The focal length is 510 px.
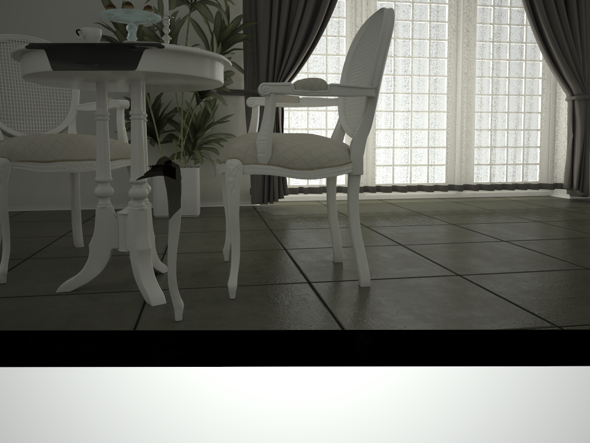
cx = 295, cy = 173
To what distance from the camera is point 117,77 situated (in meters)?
1.66

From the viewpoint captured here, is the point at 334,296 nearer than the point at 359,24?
Yes

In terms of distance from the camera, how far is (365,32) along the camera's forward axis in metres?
2.17

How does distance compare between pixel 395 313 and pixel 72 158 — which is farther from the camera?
pixel 72 158

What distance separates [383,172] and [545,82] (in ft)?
5.67

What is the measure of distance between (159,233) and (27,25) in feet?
7.21

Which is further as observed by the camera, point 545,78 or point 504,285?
point 545,78

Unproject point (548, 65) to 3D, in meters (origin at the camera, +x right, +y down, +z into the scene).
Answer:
(2.26, -0.96, 4.54)

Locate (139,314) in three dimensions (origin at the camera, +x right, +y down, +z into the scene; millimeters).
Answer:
(-483, 437, 1581)

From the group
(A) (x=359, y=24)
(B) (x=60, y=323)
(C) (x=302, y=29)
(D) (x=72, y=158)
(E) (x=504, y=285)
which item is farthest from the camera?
(A) (x=359, y=24)

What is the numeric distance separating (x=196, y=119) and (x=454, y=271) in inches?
94.8

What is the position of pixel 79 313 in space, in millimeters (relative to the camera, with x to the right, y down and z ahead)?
(-673, 437, 1588)

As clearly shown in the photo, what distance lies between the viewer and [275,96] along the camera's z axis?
171 cm

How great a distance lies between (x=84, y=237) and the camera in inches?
113

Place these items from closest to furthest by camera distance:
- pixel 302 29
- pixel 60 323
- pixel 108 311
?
pixel 60 323
pixel 108 311
pixel 302 29

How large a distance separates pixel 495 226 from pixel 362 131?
1761 millimetres

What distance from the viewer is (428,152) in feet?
14.7

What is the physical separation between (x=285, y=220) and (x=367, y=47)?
1.69 m

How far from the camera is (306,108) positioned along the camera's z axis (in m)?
4.28

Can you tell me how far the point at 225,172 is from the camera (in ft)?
5.70

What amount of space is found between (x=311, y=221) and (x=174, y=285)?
2031mm

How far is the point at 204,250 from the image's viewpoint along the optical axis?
8.31 ft

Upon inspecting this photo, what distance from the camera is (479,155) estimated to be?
456cm
